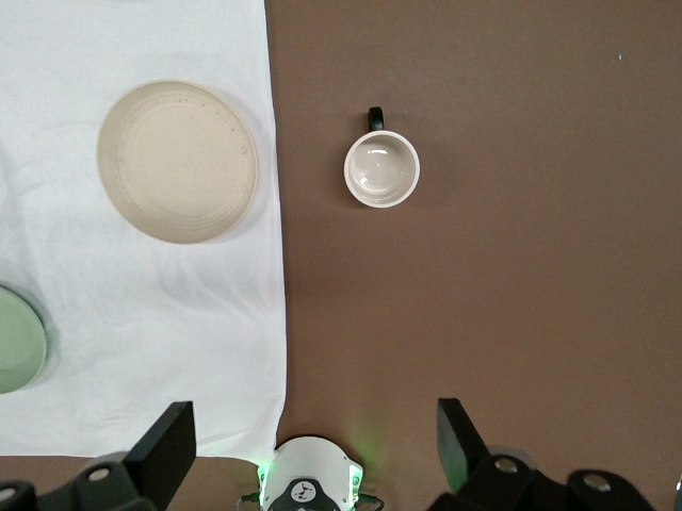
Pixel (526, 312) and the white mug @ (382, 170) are 32 centimetres apart.
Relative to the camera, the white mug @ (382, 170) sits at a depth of 59 centimetres.
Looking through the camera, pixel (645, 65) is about 56 centimetres away.
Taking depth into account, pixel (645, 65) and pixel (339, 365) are 62 centimetres apart.
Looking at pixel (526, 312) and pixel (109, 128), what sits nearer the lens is pixel (109, 128).
